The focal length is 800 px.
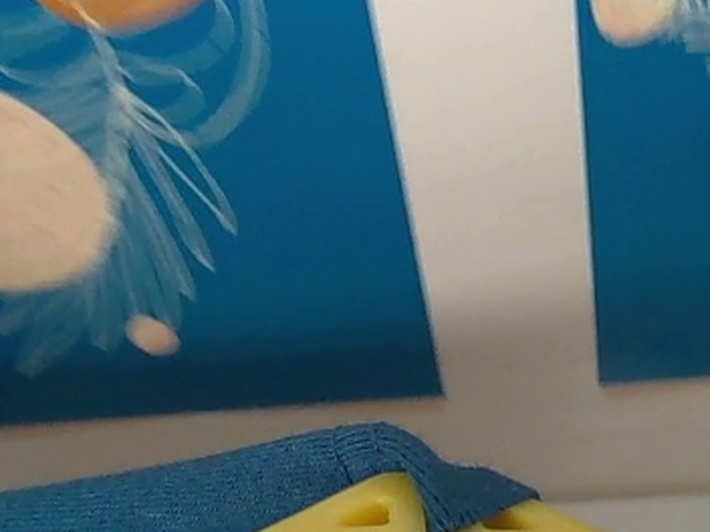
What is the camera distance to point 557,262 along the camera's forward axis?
56.6 cm

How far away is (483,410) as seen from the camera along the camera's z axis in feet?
2.145

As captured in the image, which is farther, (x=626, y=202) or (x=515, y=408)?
(x=515, y=408)

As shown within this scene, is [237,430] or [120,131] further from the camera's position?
[237,430]

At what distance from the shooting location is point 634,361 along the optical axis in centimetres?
60.5

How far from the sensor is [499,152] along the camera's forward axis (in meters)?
0.525

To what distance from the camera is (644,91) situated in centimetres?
48.8

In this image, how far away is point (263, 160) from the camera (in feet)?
1.820

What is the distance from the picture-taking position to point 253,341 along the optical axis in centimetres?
64.7

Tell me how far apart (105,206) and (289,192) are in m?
0.138

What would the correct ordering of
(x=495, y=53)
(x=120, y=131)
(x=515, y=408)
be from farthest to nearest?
1. (x=515, y=408)
2. (x=120, y=131)
3. (x=495, y=53)

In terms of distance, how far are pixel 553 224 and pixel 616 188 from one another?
5.0cm

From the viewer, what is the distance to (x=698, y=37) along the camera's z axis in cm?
46.4

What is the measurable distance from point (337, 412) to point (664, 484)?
29.1cm

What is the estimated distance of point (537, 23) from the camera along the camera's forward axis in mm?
474

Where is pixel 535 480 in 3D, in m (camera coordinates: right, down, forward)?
(0.159, 0.188, 0.690)

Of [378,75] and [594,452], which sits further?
[594,452]

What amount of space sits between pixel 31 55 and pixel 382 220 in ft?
0.846

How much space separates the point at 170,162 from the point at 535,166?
0.254 meters

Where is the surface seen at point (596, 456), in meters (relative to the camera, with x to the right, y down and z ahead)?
(0.206, 0.163, 0.666)

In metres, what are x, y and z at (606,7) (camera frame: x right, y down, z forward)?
(0.152, -0.157, 0.462)

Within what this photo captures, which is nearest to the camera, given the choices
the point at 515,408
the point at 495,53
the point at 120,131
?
the point at 495,53

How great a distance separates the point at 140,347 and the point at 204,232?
0.433 ft
